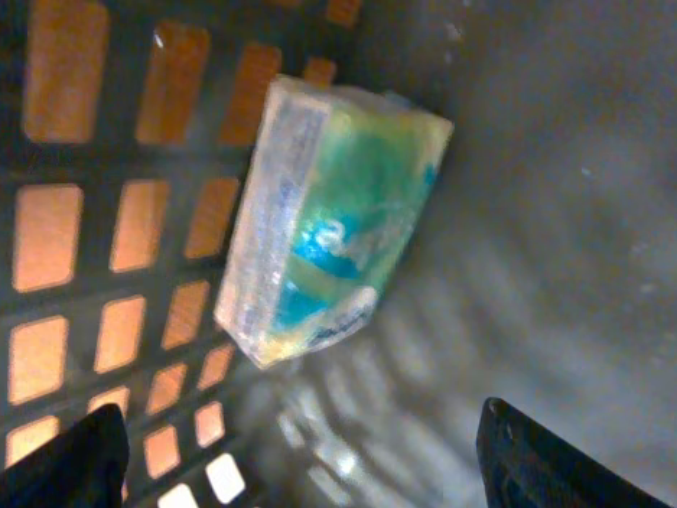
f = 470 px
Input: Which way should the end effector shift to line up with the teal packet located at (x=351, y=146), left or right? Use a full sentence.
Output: The lateral correction needed for the teal packet is to the right.
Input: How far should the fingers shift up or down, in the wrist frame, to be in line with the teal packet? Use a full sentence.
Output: To line the gripper up with the teal packet in its own frame, it must move 5 cm up.
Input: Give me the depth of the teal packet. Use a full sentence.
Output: As far as I can tell, the teal packet is 10 cm from the camera.
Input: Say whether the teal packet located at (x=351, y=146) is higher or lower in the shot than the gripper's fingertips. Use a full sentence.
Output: In the shot, the teal packet located at (x=351, y=146) appears higher than the gripper's fingertips.
